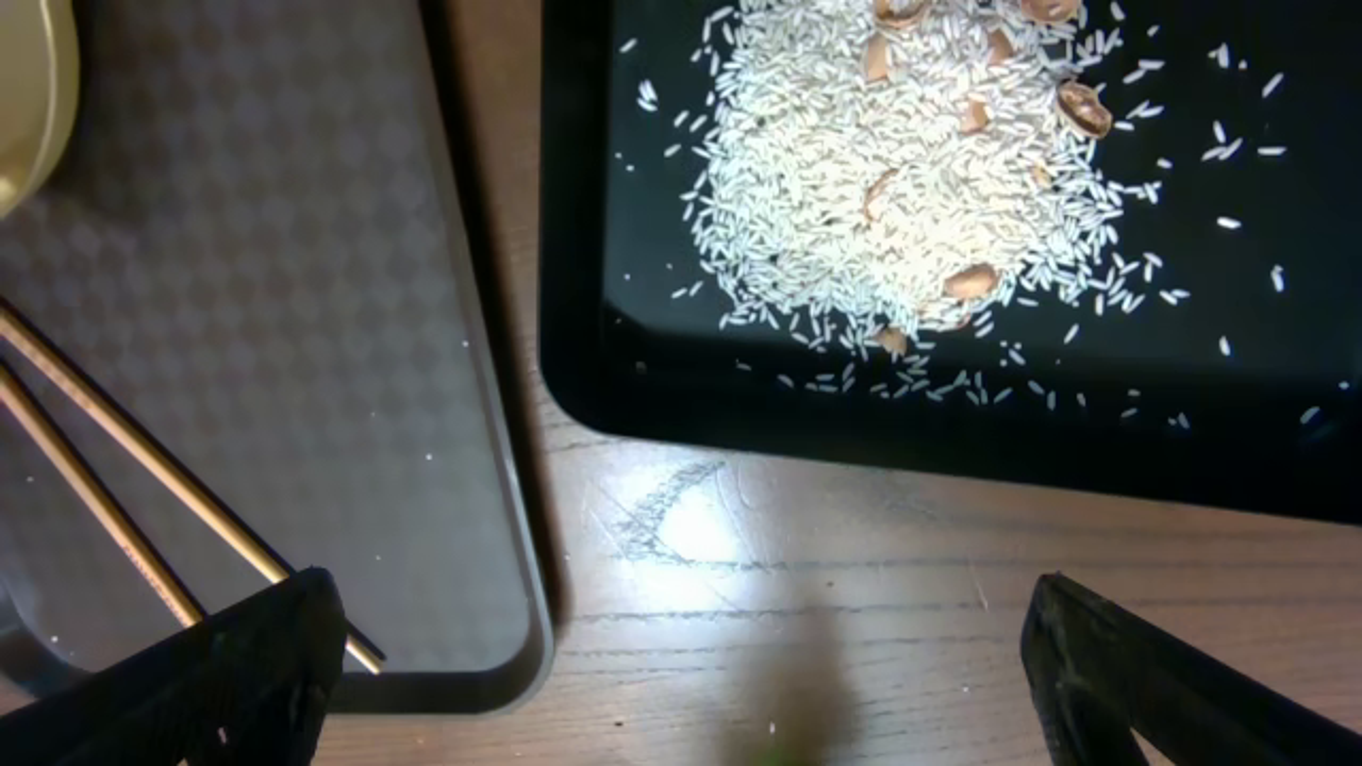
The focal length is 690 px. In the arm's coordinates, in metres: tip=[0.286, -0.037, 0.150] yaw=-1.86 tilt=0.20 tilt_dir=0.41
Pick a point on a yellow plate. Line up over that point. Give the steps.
Yellow plate: at (39, 54)
Spot straight below the gripper: (734, 356)
Gap right in the image ≈ -0.254 m
Gap up in the image ≈ 0.104 m
Image right, in the arm's axes = (cos(yaw), sin(yaw)) = (cos(-1.86), sin(-1.86)) = (-0.285, -0.958)
Image up, in the arm's axes = (-sin(yaw), cos(yaw)) = (0.958, -0.285)
Move = gap right · image right + gap up · image up = -0.254 · (-0.285, -0.958) + 0.104 · (0.958, -0.285) = (0.172, 0.214) m
Goal = tip + move = (0.286, -0.037) + (0.172, 0.214) = (0.458, 0.177) m
Distance to move = √(0.172² + 0.214²) = 0.275 m
Lined up already (within 0.02 m)? 0.275 ≥ 0.02, so no
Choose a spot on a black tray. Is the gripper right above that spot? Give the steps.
Black tray: at (645, 379)
Spot straight below the gripper: (734, 356)
Gap right in the image ≈ -0.032 m
Gap up in the image ≈ -0.009 m
Image right, in the arm's axes = (cos(yaw), sin(yaw)) = (cos(-1.86), sin(-1.86)) = (-0.285, -0.958)
Image up, in the arm's axes = (-sin(yaw), cos(yaw)) = (0.958, -0.285)
Move = gap right · image right + gap up · image up = -0.032 · (-0.285, -0.958) + (-0.009) · (0.958, -0.285) = (0.000, 0.033) m
Goal = tip + move = (0.286, -0.037) + (0.000, 0.033) = (0.286, -0.004) m
Distance to move = √(0.000² + 0.033²) = 0.033 m
Lined up (within 0.02 m)? 0.033 ≥ 0.02, so no
